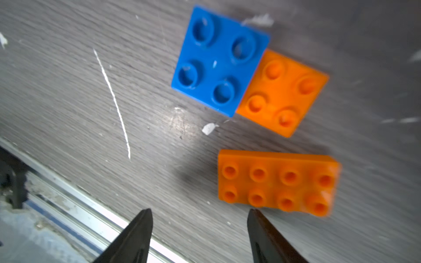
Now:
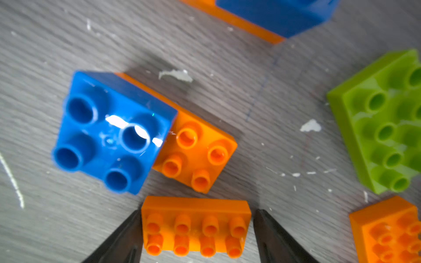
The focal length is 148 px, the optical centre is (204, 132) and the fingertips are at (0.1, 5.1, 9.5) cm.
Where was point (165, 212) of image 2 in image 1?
[241, 160]
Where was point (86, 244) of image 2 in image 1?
[169, 195]
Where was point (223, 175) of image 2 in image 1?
[304, 123]
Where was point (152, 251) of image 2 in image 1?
[227, 197]
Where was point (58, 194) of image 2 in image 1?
[153, 146]
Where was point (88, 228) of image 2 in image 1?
[172, 179]
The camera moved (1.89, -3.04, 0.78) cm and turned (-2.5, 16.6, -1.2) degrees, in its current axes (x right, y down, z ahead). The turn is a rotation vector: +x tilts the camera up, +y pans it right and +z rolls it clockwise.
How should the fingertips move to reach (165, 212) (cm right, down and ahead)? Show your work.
In image 1: (241, 160)
Lens distortion: small
Corrected for the turn = (241, 160) rotated by (2.5, -16.6, 1.2) degrees = (197, 153)
Shift in y = 153 - 212 = -59 px
Pixels from centre = 153 - 132 = 21 px
Depth = (focal length * move down - pixels from centre * move ahead) / shift = (148 * (-3.04) - 21 * 0.78) / (-59) = (-449.92 - 16.38) / (-59) = -466.3 / (-59) = 7.9 cm
Right of the camera ≈ -2.1 cm
Down from the camera ≈ 4.0 cm
From the fingertips = (right, down, depth) - fingertips = (-2.1, 4.0, 7.9) - (0.1, 5.1, 9.5) = (-2.2, -1.1, -1.6) cm
Between the fingers? maybe
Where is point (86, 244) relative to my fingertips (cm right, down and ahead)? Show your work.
In image 1: (169, 195)
Lens distortion: small
Corrected for the turn = (169, 195) rotated by (2.5, -16.6, 1.2) degrees = (119, 193)
Shift in y = 193 - 244 = -51 px
Pixels from centre = 193 - 132 = 61 px
Depth = (focal length * move down - pixels from centre * move ahead) / shift = (148 * (-3.04) - 61 * 0.78) / (-51) = (-449.92 - 47.58) / (-51) = -497.5 / (-51) = 9.8 cm
Right of the camera ≈ -7.8 cm
Down from the camera ≈ 7.0 cm
From the fingertips = (right, down, depth) - fingertips = (-7.8, 7.0, 9.8) - (0.1, 5.1, 9.5) = (-7.9, 1.9, 0.3) cm
Between the fingers? no
